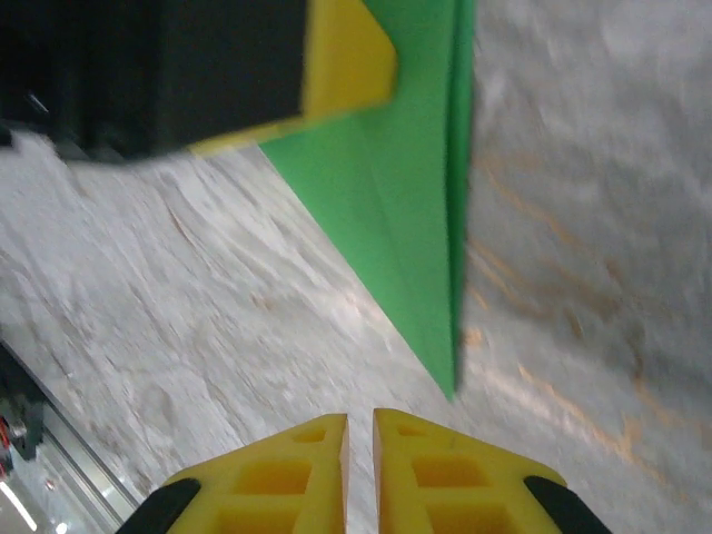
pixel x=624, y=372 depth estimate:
0.109 m.
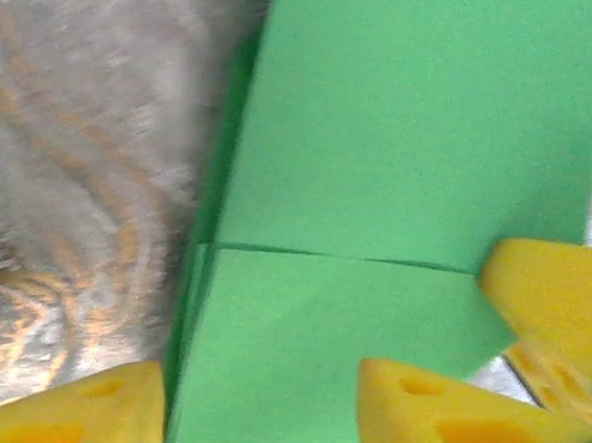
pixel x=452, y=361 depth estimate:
0.148 m.
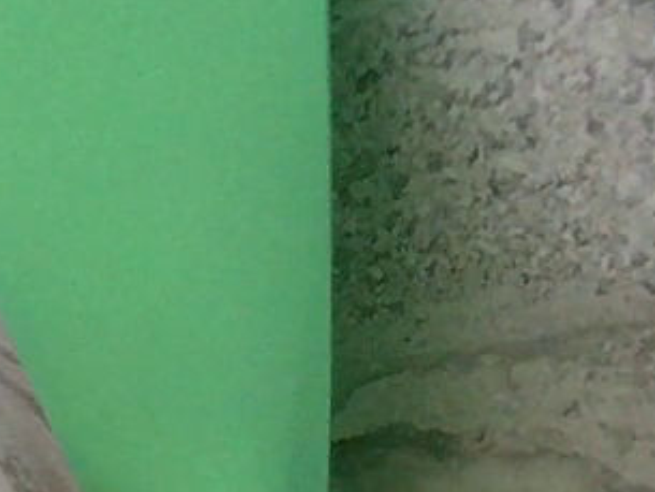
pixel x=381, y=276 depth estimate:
0.099 m.
